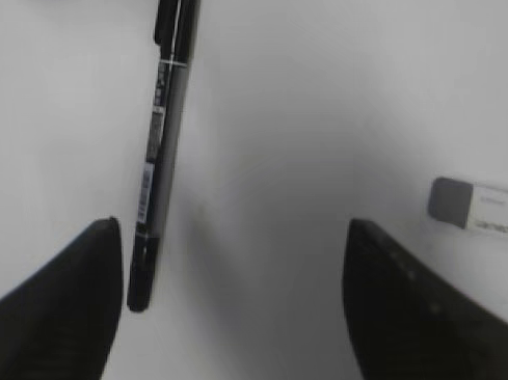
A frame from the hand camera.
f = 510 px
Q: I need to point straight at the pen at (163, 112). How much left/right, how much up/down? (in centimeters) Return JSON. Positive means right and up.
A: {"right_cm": -2.3, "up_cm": 1.3}
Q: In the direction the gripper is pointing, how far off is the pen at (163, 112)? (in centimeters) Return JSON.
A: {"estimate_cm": 7.2}
